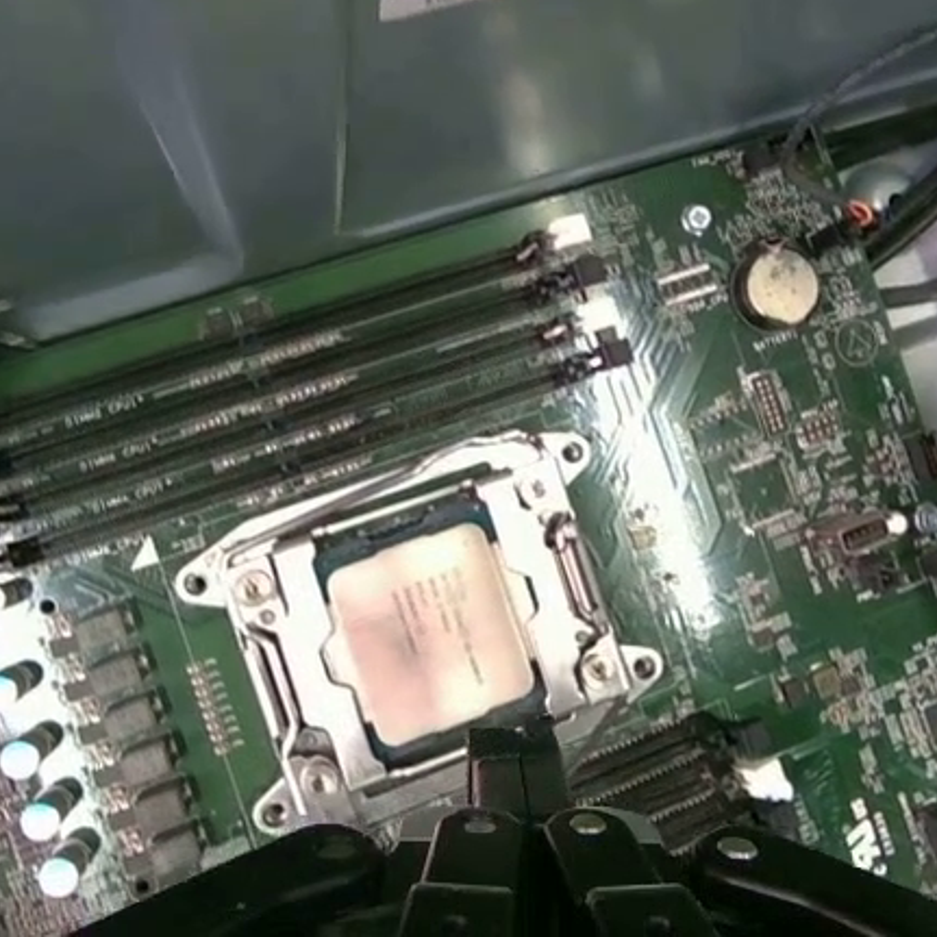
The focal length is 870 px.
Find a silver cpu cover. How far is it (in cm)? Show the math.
Pixel: (414, 605)
Endpoints: (257, 689), (591, 575)
Size in pixels = √((591 - 257)² + (689 - 575)²) = 353 px
Real size ≈ 8.2 cm
Depth = focal length × real size / size in pixels = 870 × 8.2 / 353 = 20.2 cm
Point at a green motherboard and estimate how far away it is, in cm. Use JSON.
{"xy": [3, 522], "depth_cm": 18.5}
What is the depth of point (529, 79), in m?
0.145
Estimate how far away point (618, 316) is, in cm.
20.1
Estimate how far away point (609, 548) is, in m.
0.214
